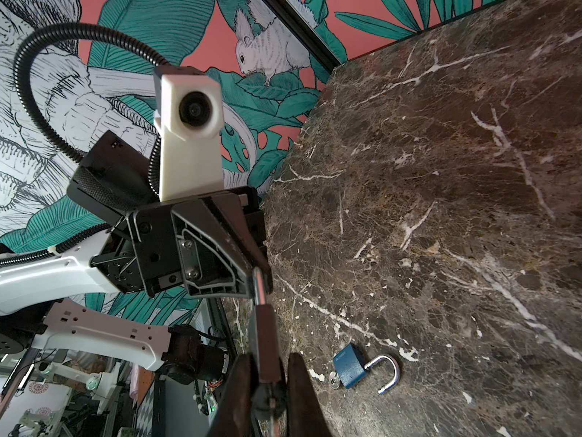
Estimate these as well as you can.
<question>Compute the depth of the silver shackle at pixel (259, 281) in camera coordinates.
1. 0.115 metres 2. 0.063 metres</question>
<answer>1</answer>
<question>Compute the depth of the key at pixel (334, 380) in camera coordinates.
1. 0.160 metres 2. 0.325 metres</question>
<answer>2</answer>
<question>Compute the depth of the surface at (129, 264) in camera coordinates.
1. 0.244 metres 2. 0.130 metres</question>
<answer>1</answer>
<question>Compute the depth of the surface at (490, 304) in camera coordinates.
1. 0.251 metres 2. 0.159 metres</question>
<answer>1</answer>
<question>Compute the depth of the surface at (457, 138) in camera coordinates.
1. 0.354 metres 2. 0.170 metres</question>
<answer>1</answer>
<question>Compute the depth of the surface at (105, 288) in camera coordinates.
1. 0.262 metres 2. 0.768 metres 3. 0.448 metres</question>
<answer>1</answer>
